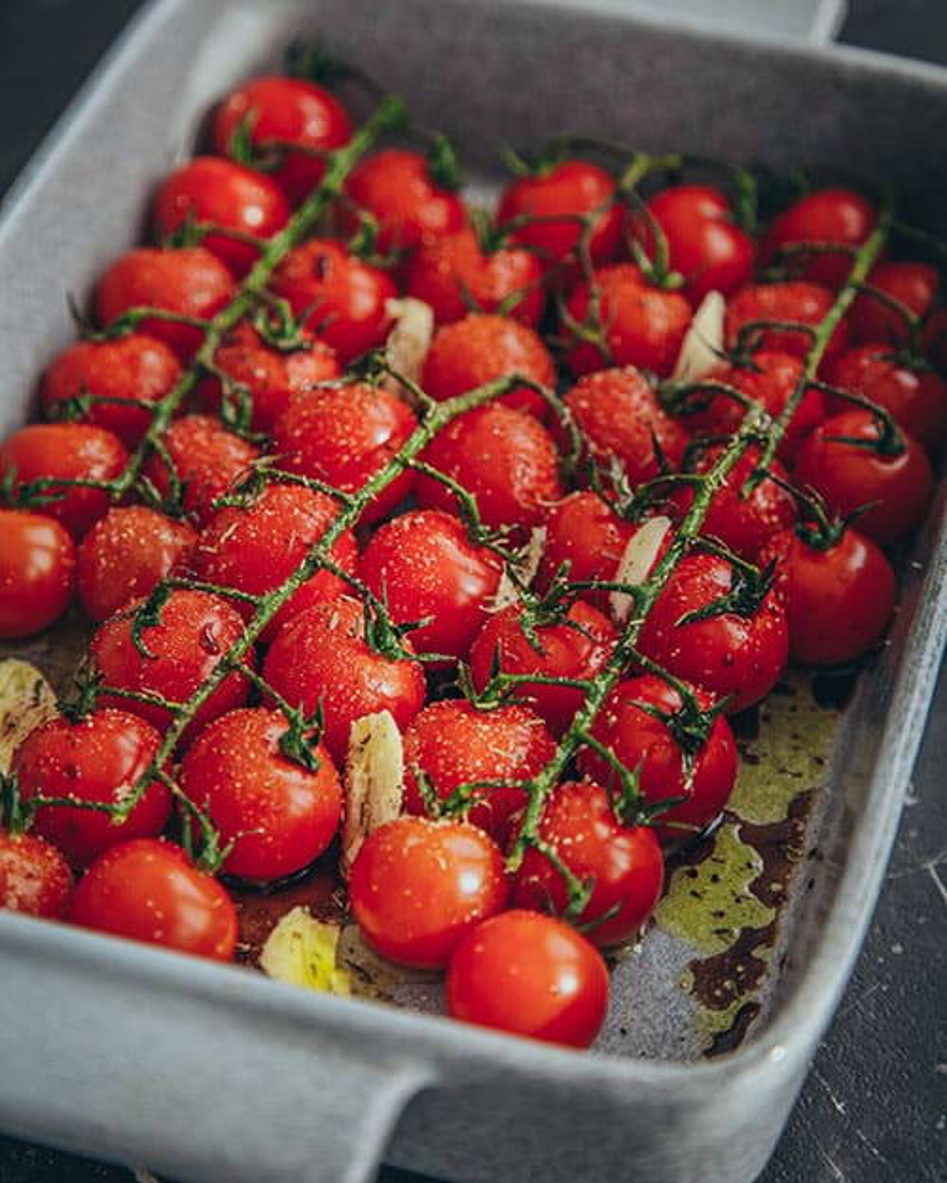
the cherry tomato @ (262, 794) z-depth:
44.4 cm
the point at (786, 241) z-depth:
58.1 cm
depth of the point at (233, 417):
52.1 cm
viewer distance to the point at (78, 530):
52.3 cm
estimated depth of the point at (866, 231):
57.6 cm
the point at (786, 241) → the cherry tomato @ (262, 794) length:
20.8 cm
